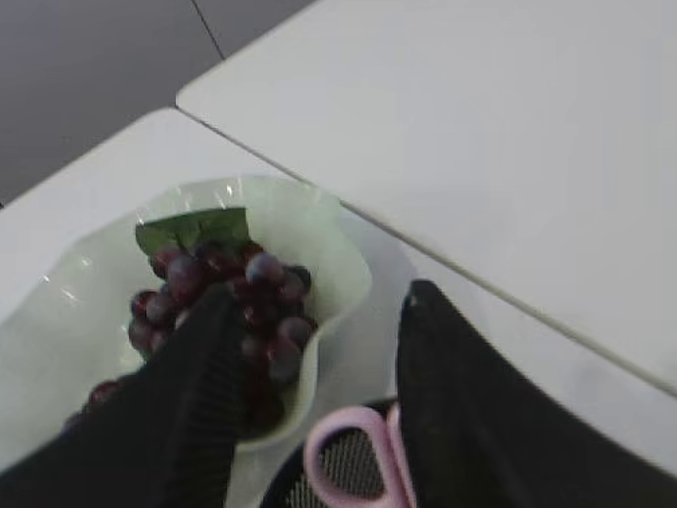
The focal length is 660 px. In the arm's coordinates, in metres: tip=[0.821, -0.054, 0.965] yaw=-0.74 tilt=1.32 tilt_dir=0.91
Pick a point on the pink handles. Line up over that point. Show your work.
Pink handles: at (351, 457)
Where the gripper would land: (405, 480)
Error right in the picture ~ -0.016 m
Error up in the picture ~ 0.013 m
Picture right, in the arm's axes = (cos(yaw), sin(yaw)) = (cos(-0.74), sin(-0.74)) = (0.738, -0.674)
Picture up, in the arm's axes = (-sin(yaw), cos(yaw)) = (0.674, 0.738)
Move = error right * picture right + error up * picture up = -0.016 * (0.738, -0.674) + 0.013 * (0.674, 0.738) = (-0.003, 0.020) m
Target = tip + move = (0.821, -0.054) + (-0.003, 0.020) = (0.818, -0.034) m
Length of the move = sqrt((-0.003)**2 + 0.020**2) = 0.02022 m
Lined up before moving (within 0.02 m)? 0.02022 >= 0.02, so no
